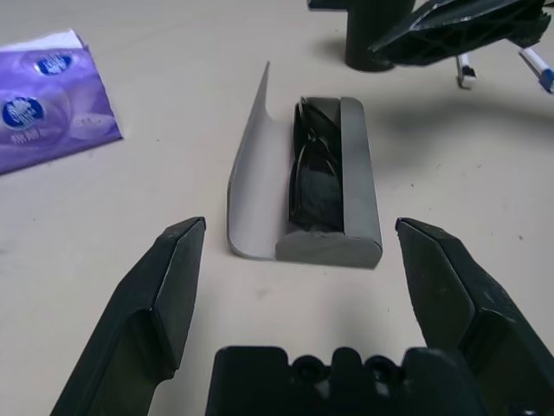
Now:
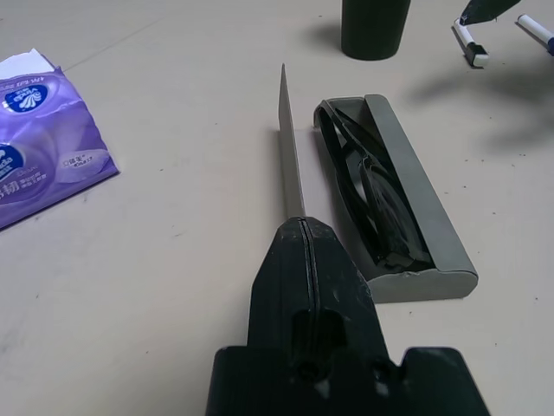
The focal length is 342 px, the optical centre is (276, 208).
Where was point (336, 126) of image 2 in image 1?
[302, 119]
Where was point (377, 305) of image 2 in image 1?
[299, 264]
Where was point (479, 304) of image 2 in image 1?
[385, 275]
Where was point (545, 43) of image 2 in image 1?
[539, 74]
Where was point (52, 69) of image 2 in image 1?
[81, 46]
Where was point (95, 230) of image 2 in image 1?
[91, 179]
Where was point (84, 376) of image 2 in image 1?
[53, 279]
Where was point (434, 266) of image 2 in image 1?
[342, 231]
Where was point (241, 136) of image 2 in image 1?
[231, 122]
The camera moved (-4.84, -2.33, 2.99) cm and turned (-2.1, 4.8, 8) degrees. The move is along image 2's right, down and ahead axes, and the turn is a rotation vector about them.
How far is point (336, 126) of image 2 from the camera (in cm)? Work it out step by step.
In image 1: (302, 119)
Lens distortion: small
Without the rotation = (302, 119) rotated by (2.1, -4.8, -8) degrees = (260, 105)
Shift in x = 260 - 336 = -76 px
Pixels from centre = 260 - 276 = -16 px
Depth = (focal length · move right - pixels from centre · move ahead) / shift = (342 · (-4.84) - (-16) · 2.99) / (-76) = (-1655.28 - (-47.84)) / (-76) = -1607.44 / (-76) = 21.2 cm
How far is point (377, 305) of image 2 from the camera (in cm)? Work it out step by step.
In image 1: (299, 264)
Lens distortion: small
Without the rotation = (299, 264) rotated by (2.1, -4.8, -8) degrees = (277, 249)
Shift in x = 277 - 377 = -100 px
Pixels from centre = 277 - 276 = 1 px
Depth = (focal length · move right - pixels from centre · move ahead) / shift = (342 · (-4.84) - 1 · 2.99) / (-100) = (-1655.28 - 2.99) / (-100) = -1658.27 / (-100) = 16.6 cm
